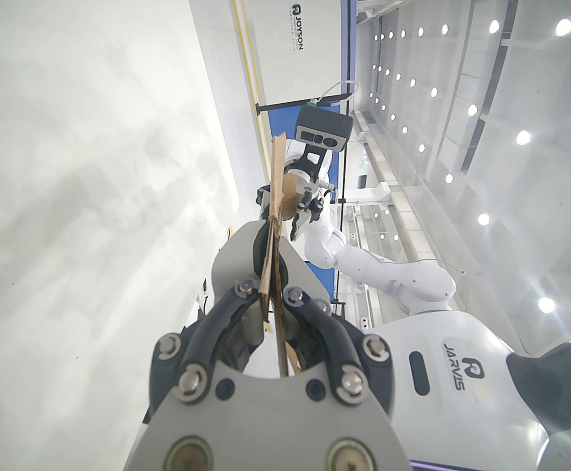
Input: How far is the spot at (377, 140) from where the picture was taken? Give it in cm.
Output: Roughly 645.3 centimetres
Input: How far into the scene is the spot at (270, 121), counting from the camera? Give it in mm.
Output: Roughly 2867 millimetres
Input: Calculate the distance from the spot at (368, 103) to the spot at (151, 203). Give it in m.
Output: Roughly 8.155 metres
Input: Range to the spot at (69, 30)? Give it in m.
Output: Roughly 0.206 metres
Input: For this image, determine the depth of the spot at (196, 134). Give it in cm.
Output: Roughly 47.4 centimetres
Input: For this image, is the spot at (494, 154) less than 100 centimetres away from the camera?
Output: No
